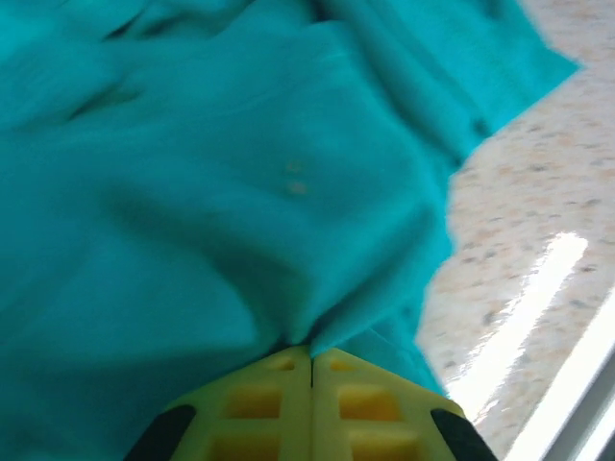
Based on the hand-eye camera, up or down to aim at the t-shirt seen at (240, 173)?
Answer: That's a move up.
Which way should I jog the tool to line it up with the t-shirt seen at (240, 173), left or right?
Answer: For the t-shirt seen at (240, 173), it's left.
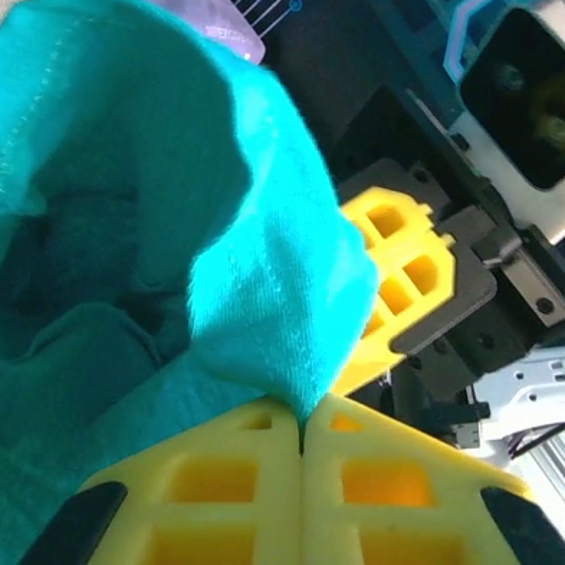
Based on the hand-eye camera, up or down to aim at the shirt seen at (253, 292)?
Answer: That's a move up.
